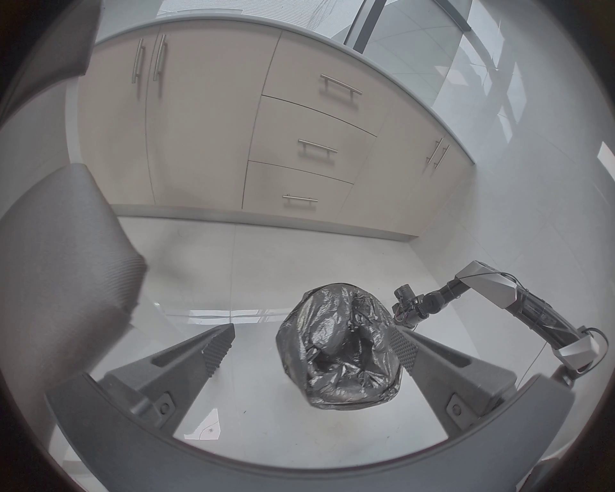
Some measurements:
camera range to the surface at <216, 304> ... 48 cm
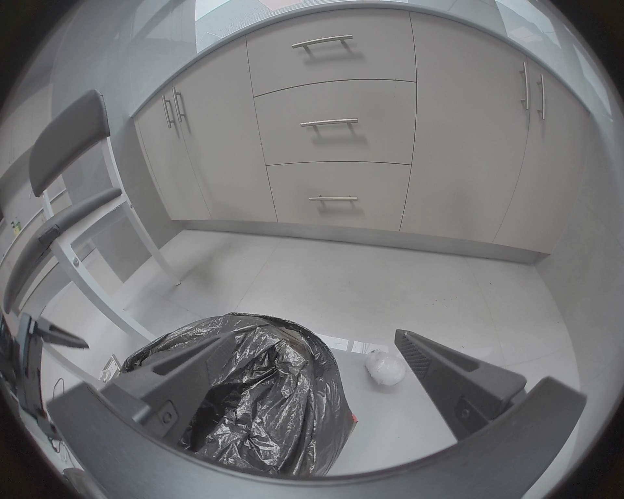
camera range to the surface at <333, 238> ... 71 cm
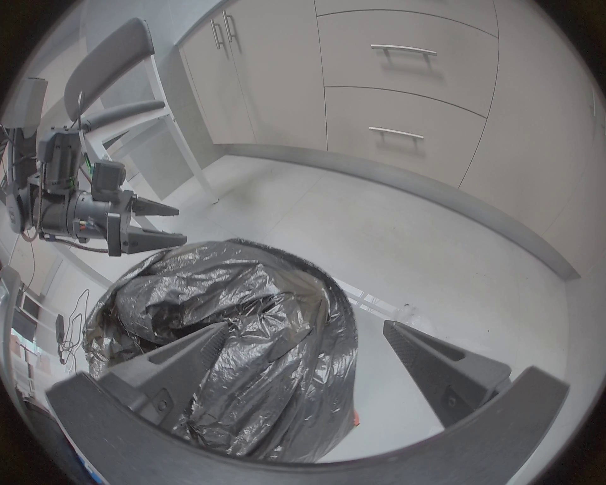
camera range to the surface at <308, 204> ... 55 cm
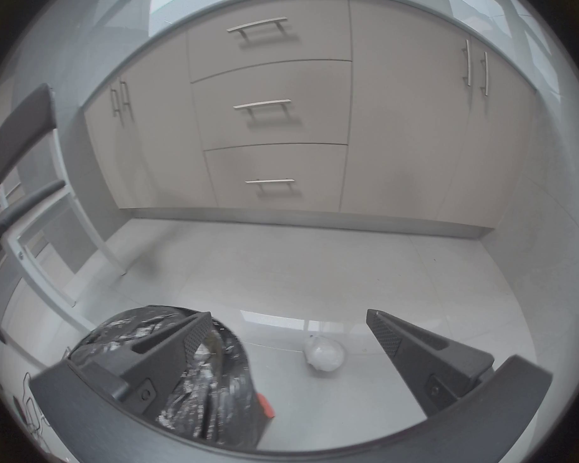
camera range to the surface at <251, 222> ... 71 cm
